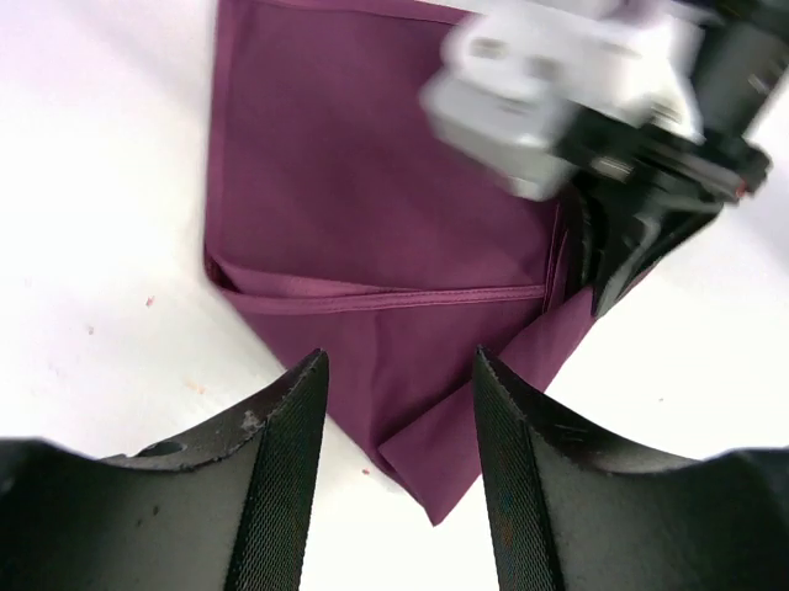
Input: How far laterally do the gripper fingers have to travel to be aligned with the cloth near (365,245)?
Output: Left 1.7 centimeters
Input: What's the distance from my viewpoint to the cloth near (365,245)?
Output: 25.7 centimeters
